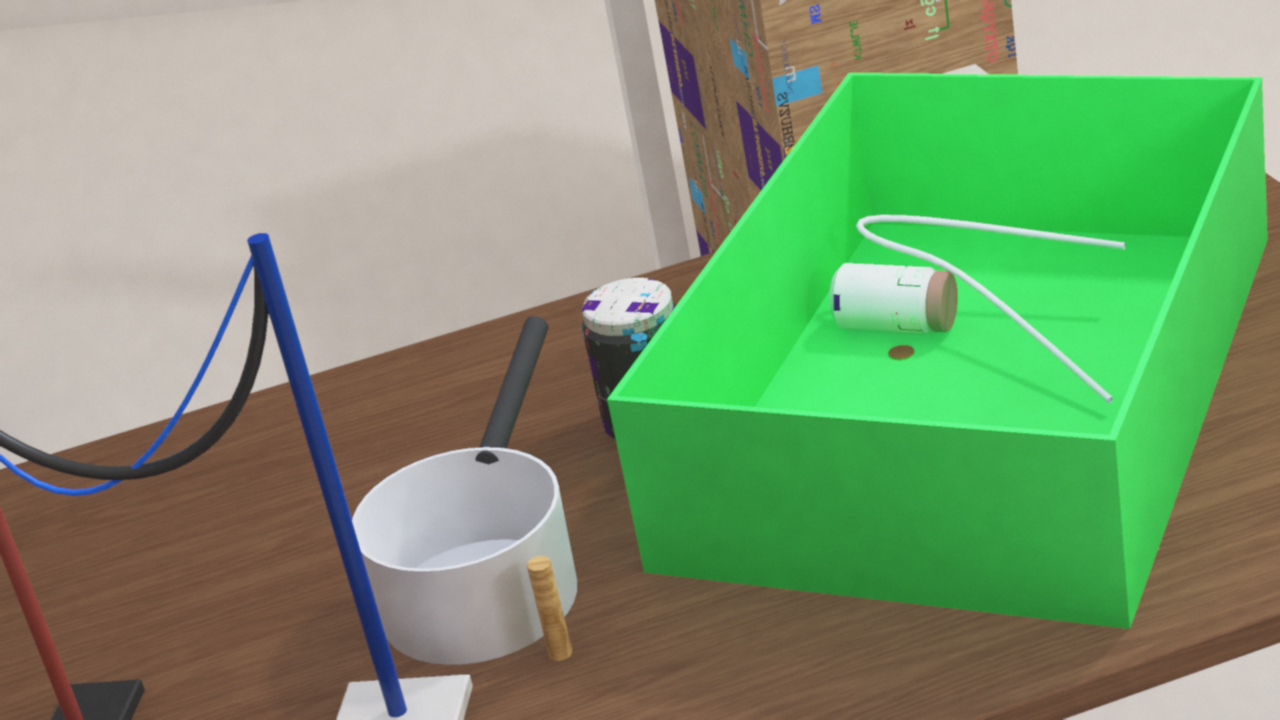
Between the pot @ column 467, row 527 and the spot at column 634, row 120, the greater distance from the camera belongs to the spot at column 634, row 120.
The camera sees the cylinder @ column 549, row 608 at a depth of 1.70 m.
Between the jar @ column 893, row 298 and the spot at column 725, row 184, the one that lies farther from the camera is the spot at column 725, row 184.
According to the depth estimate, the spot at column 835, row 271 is 2.16 m from the camera.
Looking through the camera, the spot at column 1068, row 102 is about 2.09 m away.
